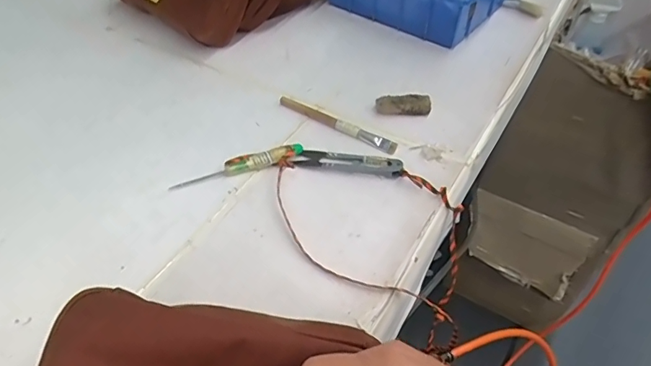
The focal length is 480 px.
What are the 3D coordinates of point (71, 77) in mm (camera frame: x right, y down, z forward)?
(-288, -120, 548)

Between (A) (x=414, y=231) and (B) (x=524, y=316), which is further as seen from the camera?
(B) (x=524, y=316)

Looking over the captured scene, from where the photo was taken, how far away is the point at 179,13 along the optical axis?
549 millimetres

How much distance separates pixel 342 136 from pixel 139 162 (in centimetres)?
19.0

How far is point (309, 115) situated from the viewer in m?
0.477

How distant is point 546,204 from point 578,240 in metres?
0.085

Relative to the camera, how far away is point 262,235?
0.380 meters

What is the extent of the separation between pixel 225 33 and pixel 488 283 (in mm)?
797

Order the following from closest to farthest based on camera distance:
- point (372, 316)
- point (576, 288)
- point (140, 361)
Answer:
point (140, 361)
point (372, 316)
point (576, 288)

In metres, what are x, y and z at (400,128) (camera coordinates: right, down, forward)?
(0.072, -0.052, 0.459)

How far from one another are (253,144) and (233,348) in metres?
0.236

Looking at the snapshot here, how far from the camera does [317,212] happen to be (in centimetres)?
39.0

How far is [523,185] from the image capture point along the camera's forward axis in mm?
845

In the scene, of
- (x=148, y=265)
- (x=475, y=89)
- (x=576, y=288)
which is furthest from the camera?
(x=576, y=288)

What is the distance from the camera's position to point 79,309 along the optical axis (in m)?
0.260

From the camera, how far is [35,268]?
36.3 cm

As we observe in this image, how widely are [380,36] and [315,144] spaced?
0.214 m

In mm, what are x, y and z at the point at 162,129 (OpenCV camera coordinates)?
(-162, -53, 482)

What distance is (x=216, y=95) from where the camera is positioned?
20.38 inches

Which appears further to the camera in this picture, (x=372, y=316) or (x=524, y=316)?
(x=524, y=316)

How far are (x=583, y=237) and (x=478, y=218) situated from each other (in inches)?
7.04

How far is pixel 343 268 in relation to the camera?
0.356 meters

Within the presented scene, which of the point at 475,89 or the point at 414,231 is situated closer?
the point at 414,231
